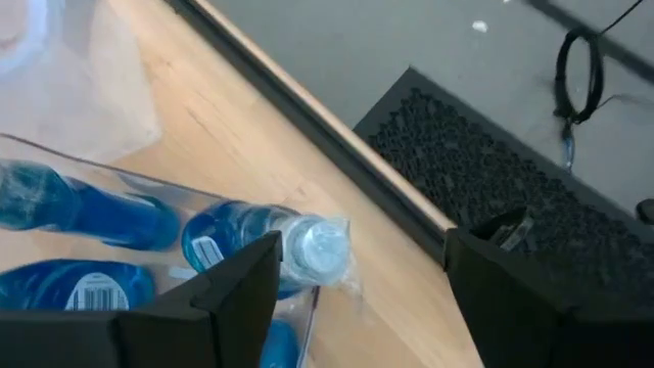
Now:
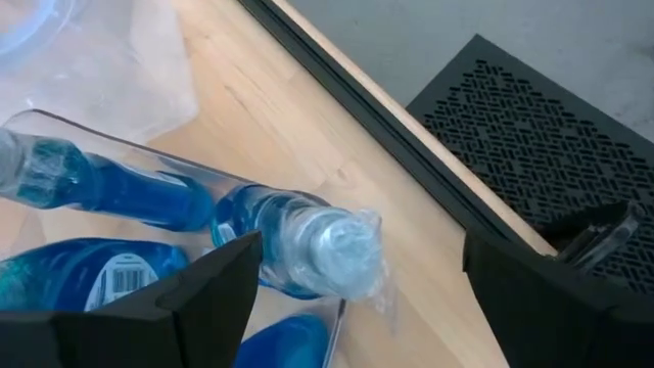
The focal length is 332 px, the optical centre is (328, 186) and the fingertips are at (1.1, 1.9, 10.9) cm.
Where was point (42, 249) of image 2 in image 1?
[15, 271]
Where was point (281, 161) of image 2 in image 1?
[245, 180]
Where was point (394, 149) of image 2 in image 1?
[347, 168]
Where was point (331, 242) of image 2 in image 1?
[313, 240]
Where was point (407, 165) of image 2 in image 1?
[359, 182]
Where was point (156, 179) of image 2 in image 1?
[129, 200]
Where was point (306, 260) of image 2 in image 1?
[291, 256]
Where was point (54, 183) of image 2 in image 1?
[34, 205]
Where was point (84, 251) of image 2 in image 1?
[56, 272]
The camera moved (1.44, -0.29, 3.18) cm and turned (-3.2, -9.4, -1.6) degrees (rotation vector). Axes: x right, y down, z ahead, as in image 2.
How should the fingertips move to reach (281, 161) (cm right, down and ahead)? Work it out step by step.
Match in image 1: (245, 180)
Lens distortion: small
Without the rotation = (245, 180) rotated by (3.2, 9.4, 1.6) degrees = (301, 160)
Shift in x = 301 - 281 = 20 px
Pixels from centre = 301 - 328 = -27 px
Depth = (focal length · move right - pixels from centre · move ahead) / shift = (332 · 1.44 - (-27) · 3.18) / 20 = (478.08 - (-85.86)) / 20 = 563.94 / 20 = 28.2 cm
Right of the camera = (x - centre x) · depth / focal length = (281 - 328) · 28.2 / 332 = -4.0 cm
Down from the camera = (y - centre y) · depth / focal length = (161 - 186) · 28.2 / 332 = -2.1 cm
Offset = (right, down, depth) - fingertips = (-4.0, -2.1, 28.2) - (1.1, 1.9, 10.9) = (-5.1, -4.0, 17.3) cm
Between the fingers? no
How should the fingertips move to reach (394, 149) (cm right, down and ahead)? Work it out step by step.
Match in image 1: (347, 168)
Lens distortion: small, but the parallax is too slight for a reliable depth
Depth ≈ 25.2 cm
Right of the camera = (x - centre x) · depth / focal length = (394 - 328) · 25.2 / 332 = 5.0 cm
Down from the camera = (y - centre y) · depth / focal length = (149 - 186) · 25.2 / 332 = -2.8 cm
Offset = (right, down, depth) - fingertips = (5.0, -2.8, 25.2) - (1.1, 1.9, 10.9) = (3.9, -4.7, 14.3) cm
Between the fingers? no
